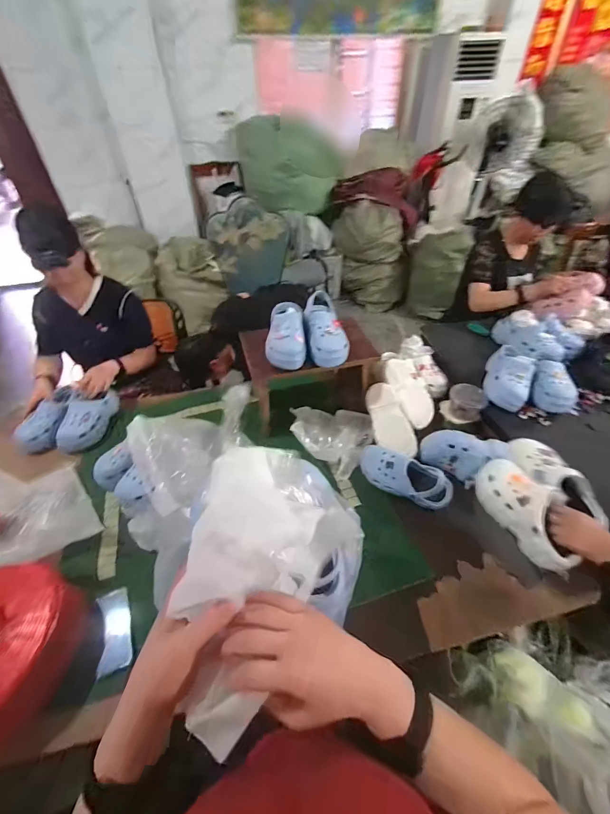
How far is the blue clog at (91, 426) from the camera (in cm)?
117.2
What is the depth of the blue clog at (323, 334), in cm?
104.9
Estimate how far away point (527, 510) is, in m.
0.728
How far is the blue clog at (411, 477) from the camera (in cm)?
96.0
